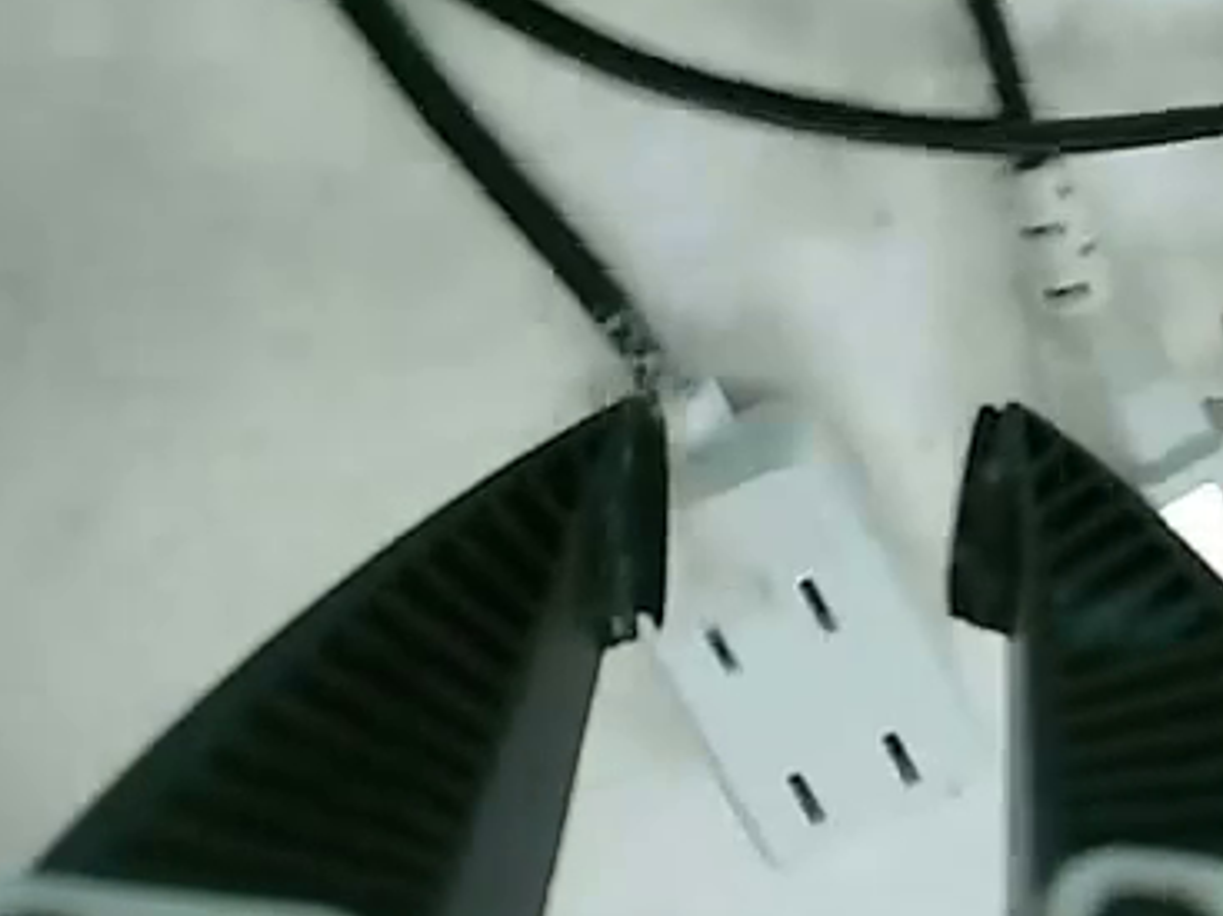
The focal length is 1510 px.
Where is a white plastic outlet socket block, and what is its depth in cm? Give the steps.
Location: (811, 671)
Edge pixels: (697, 444), (883, 817)
Size in the image = √((883 - 697)² + (817 - 444)²) = 417 px
Physical size ≈ 4.7 cm
Distance = focal length × physical size / size in the image = 1510 × 4.7 / 417 = 17.0 cm
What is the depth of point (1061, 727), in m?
0.092
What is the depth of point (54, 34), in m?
0.166
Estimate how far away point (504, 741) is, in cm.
9.7
